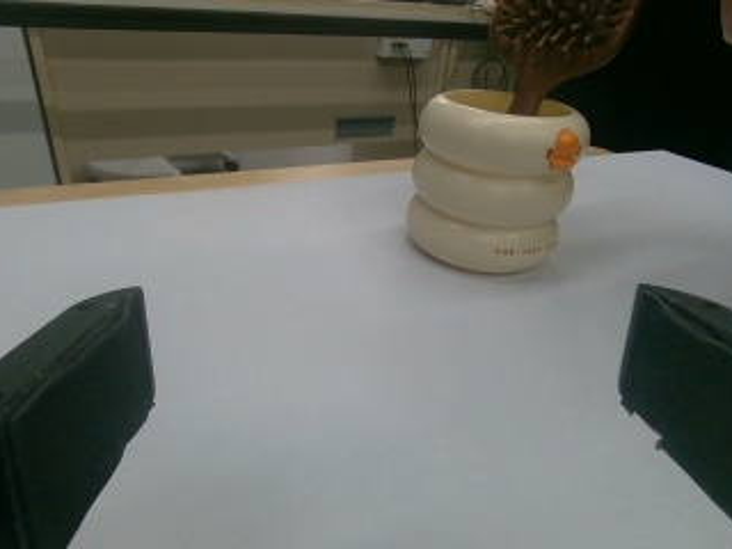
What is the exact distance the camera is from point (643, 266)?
0.358 metres

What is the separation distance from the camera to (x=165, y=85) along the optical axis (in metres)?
1.275

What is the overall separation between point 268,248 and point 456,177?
12.9cm

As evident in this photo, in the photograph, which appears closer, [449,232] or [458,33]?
[449,232]

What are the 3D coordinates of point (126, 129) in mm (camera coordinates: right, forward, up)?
(-641, 1284, 389)

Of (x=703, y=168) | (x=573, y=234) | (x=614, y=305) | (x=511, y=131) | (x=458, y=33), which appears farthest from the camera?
(x=458, y=33)

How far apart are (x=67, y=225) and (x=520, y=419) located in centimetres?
30.9

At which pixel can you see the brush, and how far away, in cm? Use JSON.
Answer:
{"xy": [559, 37], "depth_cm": 29.6}

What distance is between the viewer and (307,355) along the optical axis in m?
0.237

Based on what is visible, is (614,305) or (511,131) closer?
(511,131)

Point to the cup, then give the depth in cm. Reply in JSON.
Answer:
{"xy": [497, 186], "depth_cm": 29.5}

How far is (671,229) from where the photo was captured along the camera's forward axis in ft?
1.395

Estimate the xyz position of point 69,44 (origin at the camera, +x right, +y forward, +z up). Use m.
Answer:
(-0.705, 1.127, 0.547)

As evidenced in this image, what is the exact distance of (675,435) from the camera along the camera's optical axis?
0.082m

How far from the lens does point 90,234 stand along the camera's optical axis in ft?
1.053

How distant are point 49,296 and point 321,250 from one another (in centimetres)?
16.3

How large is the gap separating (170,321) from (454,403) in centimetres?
14.6

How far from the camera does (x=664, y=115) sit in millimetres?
1043

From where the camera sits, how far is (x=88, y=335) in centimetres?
7.0
